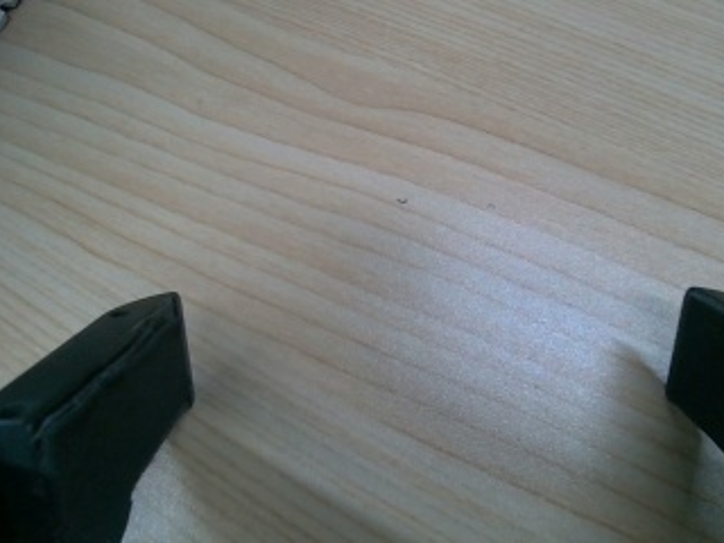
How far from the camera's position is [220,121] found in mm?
130

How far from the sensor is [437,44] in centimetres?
14.0

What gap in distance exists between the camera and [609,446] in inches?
3.56

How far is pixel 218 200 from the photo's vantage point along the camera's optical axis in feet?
0.39

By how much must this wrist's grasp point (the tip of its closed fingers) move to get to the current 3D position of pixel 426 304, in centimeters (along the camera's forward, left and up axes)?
(-0.7, 0.1, -0.1)

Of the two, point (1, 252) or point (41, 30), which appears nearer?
point (1, 252)

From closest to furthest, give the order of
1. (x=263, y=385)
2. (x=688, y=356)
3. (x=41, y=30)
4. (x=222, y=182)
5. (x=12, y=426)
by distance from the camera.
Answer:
1. (x=12, y=426)
2. (x=688, y=356)
3. (x=263, y=385)
4. (x=222, y=182)
5. (x=41, y=30)

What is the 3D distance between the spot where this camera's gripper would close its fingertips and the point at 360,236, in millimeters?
21

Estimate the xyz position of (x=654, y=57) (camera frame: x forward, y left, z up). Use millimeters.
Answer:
(134, -83, 61)

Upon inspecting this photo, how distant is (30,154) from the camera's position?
0.13m

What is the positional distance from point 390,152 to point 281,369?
0.195 ft

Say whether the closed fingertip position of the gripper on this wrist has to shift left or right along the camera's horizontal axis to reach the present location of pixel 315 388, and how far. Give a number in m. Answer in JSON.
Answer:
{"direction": "left", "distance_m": 0.024}

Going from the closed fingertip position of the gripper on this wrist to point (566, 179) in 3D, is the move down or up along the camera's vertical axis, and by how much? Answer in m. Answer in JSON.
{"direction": "up", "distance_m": 0.029}

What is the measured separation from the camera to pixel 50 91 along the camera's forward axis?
0.14m

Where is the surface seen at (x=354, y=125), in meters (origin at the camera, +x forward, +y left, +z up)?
(0.128, 0.002, 0.038)

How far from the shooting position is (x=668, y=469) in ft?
0.29

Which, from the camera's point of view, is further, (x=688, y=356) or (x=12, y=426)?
(x=688, y=356)

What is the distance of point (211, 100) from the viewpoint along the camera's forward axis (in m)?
0.13

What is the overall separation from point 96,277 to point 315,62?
0.263 ft

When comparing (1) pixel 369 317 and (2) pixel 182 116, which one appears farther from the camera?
(2) pixel 182 116

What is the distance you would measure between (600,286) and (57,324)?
117mm

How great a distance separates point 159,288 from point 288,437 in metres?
0.04

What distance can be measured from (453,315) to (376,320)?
0.02 m

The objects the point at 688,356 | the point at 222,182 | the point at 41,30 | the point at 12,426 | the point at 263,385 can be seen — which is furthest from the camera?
the point at 41,30

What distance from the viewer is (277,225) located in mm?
116

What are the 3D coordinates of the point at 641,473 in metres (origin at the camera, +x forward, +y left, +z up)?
(0.088, -0.052, -0.038)

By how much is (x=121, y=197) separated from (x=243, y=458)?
7.0cm
